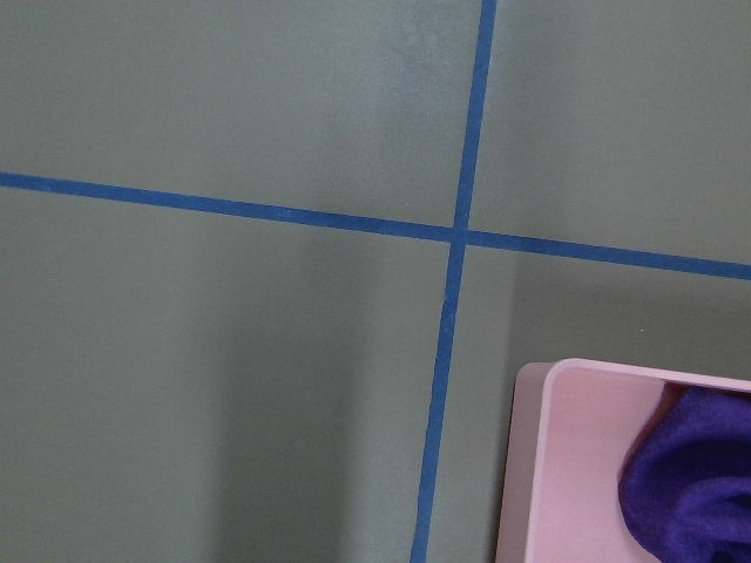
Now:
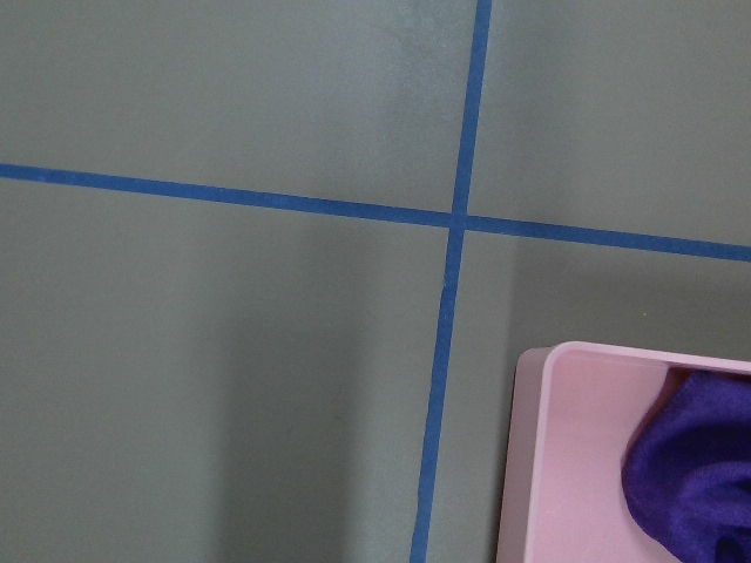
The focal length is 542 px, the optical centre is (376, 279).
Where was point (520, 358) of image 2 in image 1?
[519, 372]
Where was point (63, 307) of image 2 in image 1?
[68, 317]
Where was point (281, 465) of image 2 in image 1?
[281, 475]
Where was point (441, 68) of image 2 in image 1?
[444, 85]
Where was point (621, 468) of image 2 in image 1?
[618, 482]
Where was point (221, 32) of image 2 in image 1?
[227, 47]
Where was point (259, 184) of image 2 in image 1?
[264, 197]
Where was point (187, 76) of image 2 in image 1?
[193, 90]
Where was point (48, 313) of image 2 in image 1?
[52, 322]
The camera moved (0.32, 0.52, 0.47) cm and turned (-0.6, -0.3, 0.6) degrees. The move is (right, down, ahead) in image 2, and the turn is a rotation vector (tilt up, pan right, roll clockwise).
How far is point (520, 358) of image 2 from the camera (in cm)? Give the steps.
In image 1: (519, 372)
Lens distortion: small
Without the rotation = (519, 372) rotated by (0.6, 0.3, -0.6) degrees = (523, 365)
Shift in y = 365 − 358 = 7 px, too small to triangulate
Depth by eye ≈ 34.7 cm
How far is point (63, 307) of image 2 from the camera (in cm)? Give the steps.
In image 1: (68, 317)
Lens distortion: small
Without the rotation = (68, 317) rotated by (0.6, 0.3, -0.6) degrees = (72, 314)
Shift in x = 72 − 63 = 9 px, too small to triangulate
Depth by eye ≈ 37.3 cm
